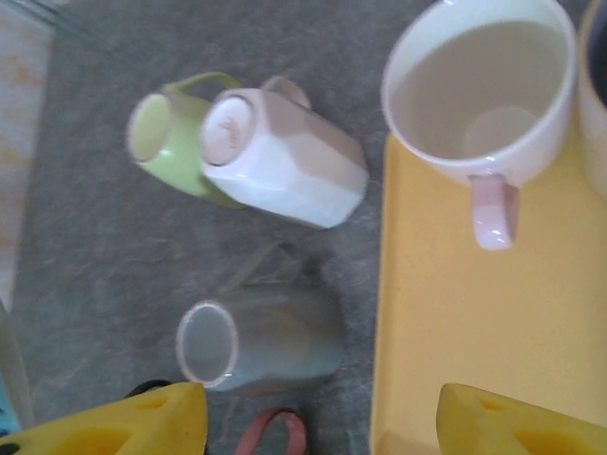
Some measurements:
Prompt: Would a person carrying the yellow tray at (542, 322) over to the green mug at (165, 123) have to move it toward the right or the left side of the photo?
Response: left

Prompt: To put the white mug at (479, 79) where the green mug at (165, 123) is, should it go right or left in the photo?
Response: left

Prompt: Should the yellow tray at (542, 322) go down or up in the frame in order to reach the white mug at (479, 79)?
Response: up

